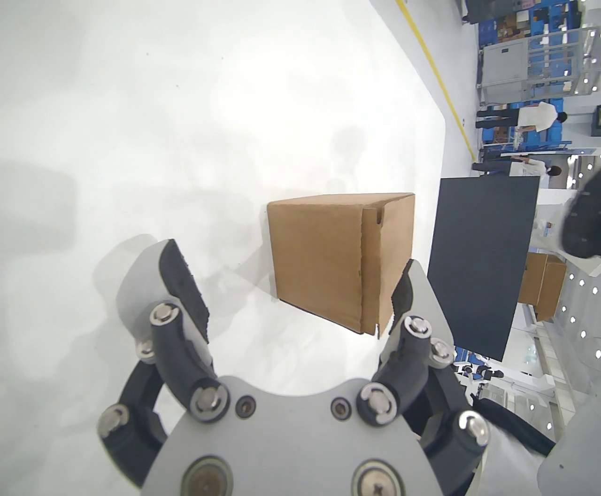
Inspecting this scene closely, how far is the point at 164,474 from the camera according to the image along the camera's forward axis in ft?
0.155

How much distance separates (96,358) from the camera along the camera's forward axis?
0.361 feet

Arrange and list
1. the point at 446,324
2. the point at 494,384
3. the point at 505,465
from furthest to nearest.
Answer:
the point at 494,384 → the point at 505,465 → the point at 446,324

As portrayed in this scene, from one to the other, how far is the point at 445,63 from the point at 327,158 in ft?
12.174

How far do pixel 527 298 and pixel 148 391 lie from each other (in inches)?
49.52

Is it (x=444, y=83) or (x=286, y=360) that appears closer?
(x=286, y=360)

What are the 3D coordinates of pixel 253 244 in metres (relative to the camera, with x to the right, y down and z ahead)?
(-0.030, -0.005, 0.173)

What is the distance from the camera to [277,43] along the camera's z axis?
161 mm

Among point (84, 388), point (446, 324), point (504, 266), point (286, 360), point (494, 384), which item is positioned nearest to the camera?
point (446, 324)

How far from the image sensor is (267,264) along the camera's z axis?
0.611ft

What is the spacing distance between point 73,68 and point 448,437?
199 millimetres

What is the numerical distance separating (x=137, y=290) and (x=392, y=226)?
0.128m

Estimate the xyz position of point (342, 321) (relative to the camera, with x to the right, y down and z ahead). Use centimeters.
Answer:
(3.3, 4.7, 15.0)

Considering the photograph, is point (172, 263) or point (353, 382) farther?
point (172, 263)

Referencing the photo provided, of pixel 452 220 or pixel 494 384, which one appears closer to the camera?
pixel 452 220

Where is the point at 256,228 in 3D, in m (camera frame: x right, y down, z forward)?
(-0.028, -0.017, 0.173)

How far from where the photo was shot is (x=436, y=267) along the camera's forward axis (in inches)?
39.79

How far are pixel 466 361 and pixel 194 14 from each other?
7.646 m

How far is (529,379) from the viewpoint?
167.82 inches

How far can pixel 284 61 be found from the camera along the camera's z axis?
16.8cm

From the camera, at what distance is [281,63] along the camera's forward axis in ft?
0.545

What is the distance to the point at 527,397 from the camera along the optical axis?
4176 mm

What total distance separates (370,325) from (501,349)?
111.9 centimetres
